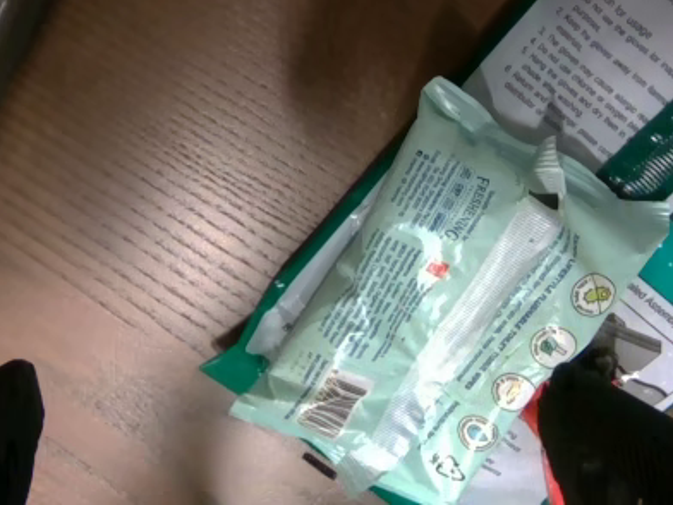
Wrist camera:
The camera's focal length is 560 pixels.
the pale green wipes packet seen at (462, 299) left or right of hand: Right
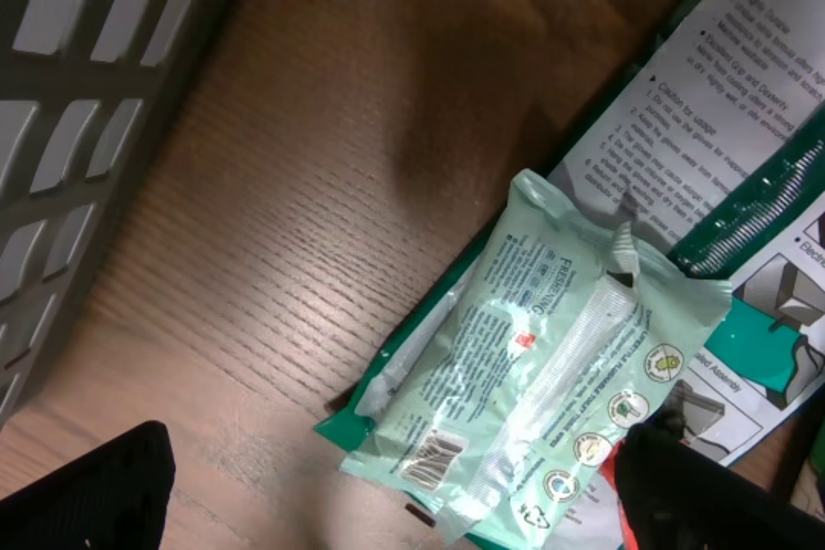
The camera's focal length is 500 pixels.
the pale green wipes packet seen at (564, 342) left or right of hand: Right
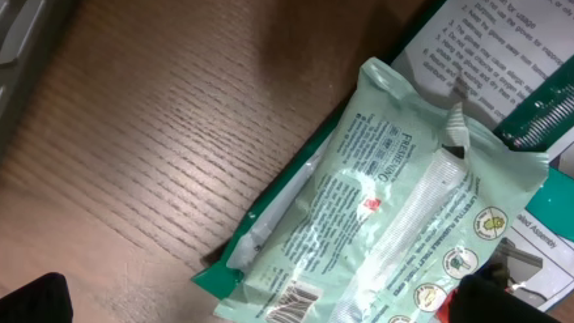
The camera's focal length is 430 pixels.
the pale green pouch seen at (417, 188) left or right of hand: Right
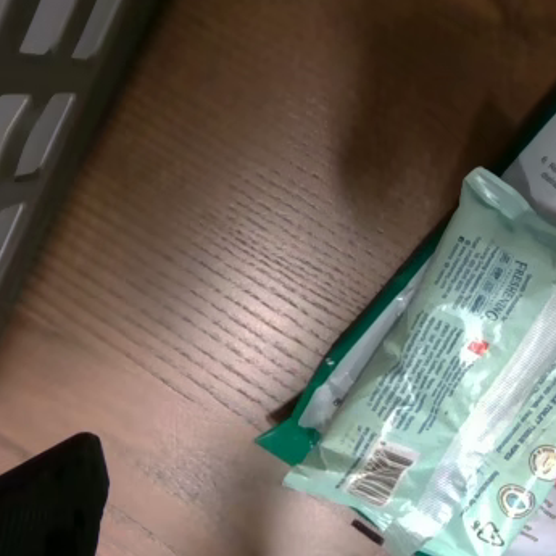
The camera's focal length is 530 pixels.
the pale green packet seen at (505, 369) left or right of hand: Right
